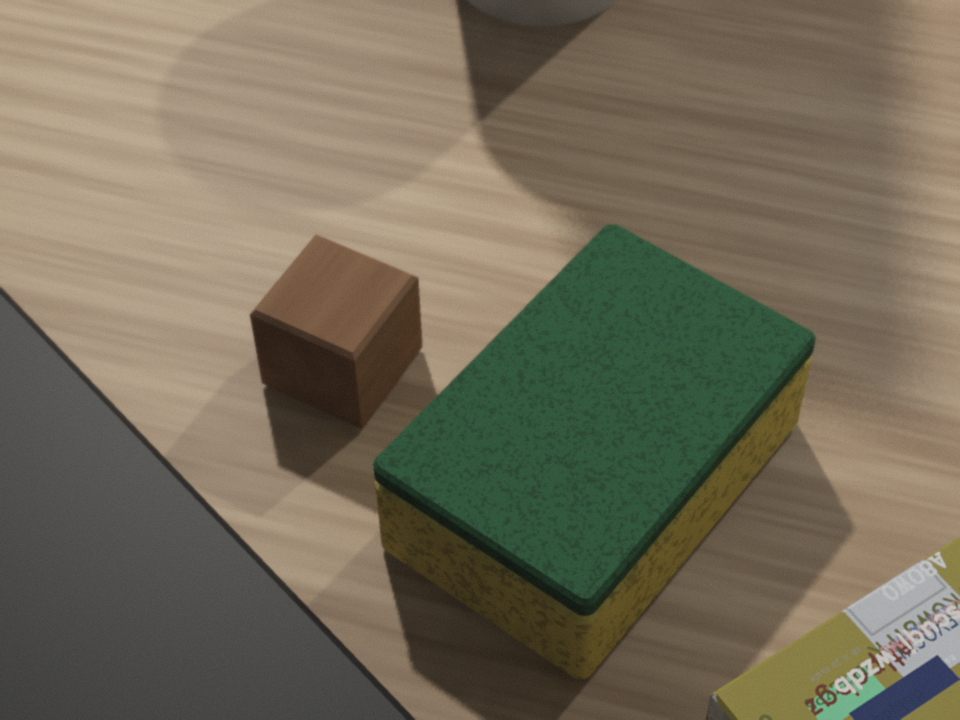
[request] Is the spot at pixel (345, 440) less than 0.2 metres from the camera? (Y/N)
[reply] N
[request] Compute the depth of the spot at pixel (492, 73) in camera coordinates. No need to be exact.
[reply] 0.49 metres
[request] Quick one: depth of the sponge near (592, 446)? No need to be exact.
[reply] 0.37 metres
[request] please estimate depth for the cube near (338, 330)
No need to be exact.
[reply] 0.40 metres
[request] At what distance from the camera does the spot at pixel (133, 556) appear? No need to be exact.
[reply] 0.38 metres
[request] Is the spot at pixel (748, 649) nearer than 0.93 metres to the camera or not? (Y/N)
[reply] Y
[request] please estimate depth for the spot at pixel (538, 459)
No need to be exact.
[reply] 0.37 metres
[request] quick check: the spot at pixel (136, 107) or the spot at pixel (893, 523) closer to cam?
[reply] The spot at pixel (893, 523)
